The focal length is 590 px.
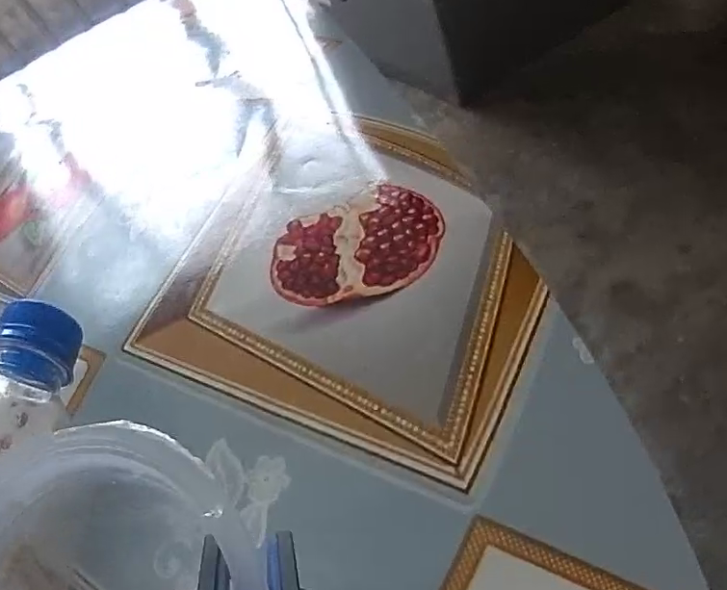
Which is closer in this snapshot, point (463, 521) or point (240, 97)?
point (463, 521)

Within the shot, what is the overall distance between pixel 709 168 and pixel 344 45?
0.731m

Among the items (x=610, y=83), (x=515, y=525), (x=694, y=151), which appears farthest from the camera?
(x=610, y=83)

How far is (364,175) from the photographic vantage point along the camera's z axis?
8.82 inches

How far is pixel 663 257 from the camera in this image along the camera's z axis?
716 millimetres

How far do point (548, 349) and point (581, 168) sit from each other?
756 millimetres

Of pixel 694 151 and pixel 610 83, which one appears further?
pixel 610 83

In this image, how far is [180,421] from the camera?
179 mm

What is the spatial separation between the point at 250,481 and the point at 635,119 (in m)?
0.932

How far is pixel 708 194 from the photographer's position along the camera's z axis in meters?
0.758

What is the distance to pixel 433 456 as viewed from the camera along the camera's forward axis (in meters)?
0.153

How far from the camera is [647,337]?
2.155 ft

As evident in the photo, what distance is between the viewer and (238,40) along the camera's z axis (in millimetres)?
327

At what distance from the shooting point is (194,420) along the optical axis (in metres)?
0.178

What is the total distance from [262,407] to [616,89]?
3.221 ft

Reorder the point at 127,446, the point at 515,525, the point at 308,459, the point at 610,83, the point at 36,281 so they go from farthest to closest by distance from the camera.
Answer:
1. the point at 610,83
2. the point at 36,281
3. the point at 308,459
4. the point at 515,525
5. the point at 127,446

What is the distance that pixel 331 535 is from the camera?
145 mm

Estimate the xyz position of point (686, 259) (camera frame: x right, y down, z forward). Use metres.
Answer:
(0.427, -0.066, 0.705)

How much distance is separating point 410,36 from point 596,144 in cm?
34.4

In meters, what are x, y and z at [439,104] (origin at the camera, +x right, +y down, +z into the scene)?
(0.140, -0.335, 1.002)

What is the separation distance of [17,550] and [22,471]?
21mm

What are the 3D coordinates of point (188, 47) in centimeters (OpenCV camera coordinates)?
(-10.2, -16.1, 34.3)

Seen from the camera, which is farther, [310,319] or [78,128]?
[78,128]
